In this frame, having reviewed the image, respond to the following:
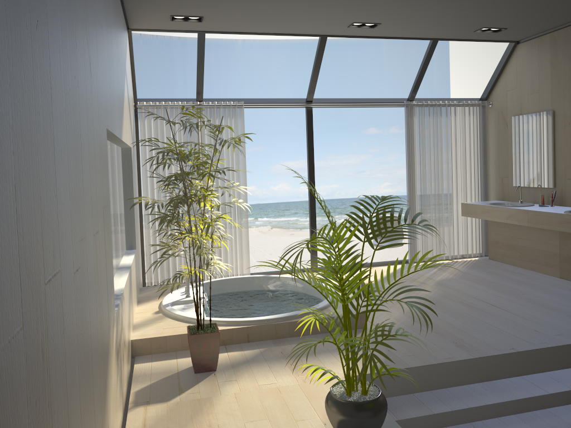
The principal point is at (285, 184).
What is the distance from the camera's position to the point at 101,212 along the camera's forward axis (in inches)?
85.0

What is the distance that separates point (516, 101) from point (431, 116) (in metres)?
1.02

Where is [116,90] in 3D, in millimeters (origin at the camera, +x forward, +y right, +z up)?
(3276, -1119, 627)

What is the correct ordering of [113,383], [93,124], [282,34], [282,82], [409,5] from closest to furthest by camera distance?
[93,124]
[113,383]
[409,5]
[282,34]
[282,82]

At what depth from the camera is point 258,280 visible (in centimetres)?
530

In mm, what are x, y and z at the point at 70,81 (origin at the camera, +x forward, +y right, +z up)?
(1540, -671, 321)

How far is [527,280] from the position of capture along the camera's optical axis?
5367mm

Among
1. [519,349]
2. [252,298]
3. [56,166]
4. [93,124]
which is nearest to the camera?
[56,166]

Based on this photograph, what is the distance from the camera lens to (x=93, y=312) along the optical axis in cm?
180

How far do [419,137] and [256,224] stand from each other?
10.6m

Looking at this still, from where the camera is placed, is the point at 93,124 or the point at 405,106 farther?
the point at 405,106

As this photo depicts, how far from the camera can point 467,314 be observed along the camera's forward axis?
4.24 metres

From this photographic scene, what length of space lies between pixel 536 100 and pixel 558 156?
2.42ft

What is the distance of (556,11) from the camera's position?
486 cm

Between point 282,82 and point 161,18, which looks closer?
point 161,18

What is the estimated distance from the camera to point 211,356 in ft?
10.6

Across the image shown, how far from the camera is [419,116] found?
6.39 metres

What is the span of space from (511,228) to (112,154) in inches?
193

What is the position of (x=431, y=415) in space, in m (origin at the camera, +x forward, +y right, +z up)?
(2.93, 0.86, -1.37)

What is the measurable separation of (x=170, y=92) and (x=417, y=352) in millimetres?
13519

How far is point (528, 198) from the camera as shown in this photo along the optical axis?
598 centimetres

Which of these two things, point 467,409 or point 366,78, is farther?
point 366,78

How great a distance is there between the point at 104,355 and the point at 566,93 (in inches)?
209
